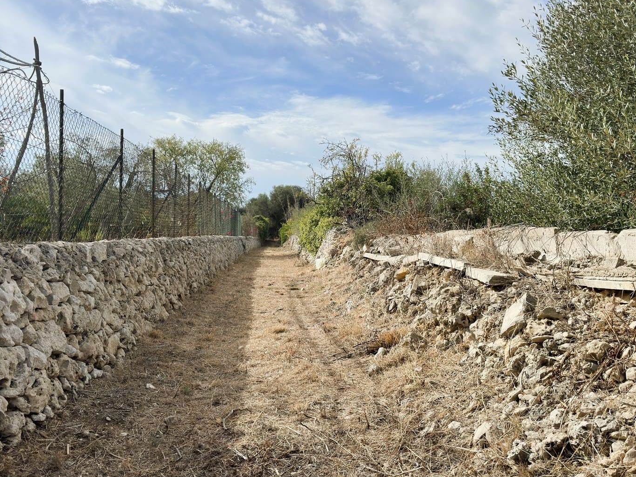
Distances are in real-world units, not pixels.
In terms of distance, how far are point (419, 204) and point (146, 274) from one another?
6.31 metres

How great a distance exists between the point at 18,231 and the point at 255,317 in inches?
172

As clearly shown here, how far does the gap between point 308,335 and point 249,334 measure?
960 millimetres

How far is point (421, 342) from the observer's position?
5.57 meters

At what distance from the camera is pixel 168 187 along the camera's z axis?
1092cm

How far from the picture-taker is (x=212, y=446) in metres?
3.82

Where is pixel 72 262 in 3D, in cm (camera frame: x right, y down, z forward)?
(-265, 26, 529)

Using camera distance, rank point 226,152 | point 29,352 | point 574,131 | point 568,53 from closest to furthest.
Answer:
point 29,352 < point 574,131 < point 568,53 < point 226,152

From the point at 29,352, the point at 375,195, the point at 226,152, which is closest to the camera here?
the point at 29,352

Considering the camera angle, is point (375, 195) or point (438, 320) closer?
point (438, 320)

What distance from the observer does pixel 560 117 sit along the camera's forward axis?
525 cm

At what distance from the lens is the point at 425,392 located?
4483mm

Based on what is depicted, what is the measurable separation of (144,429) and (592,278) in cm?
418

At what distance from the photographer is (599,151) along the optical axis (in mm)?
4704

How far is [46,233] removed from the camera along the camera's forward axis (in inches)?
220

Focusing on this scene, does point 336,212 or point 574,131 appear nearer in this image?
point 574,131

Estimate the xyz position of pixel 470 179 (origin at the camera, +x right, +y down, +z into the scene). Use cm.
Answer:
(347, -135, 1076)

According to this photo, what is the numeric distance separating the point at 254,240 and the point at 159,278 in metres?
27.8

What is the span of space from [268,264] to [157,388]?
15166 millimetres

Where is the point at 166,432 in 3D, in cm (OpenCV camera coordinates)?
(-128, 164, 411)

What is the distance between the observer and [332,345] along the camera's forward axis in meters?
6.44

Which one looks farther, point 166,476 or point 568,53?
point 568,53

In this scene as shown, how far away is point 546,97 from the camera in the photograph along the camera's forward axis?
5820 mm
